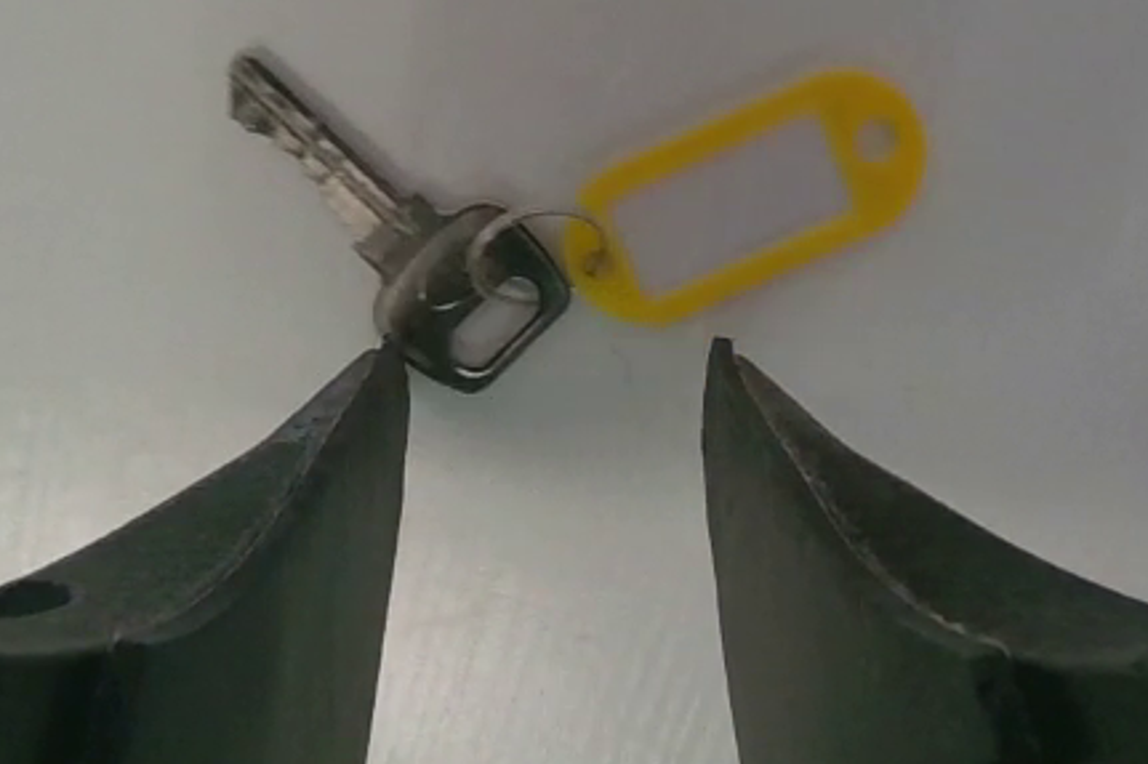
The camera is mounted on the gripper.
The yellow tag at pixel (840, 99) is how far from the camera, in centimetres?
15.1 cm.
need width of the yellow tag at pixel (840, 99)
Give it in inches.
0.9 in.
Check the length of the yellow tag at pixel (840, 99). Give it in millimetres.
50 mm.
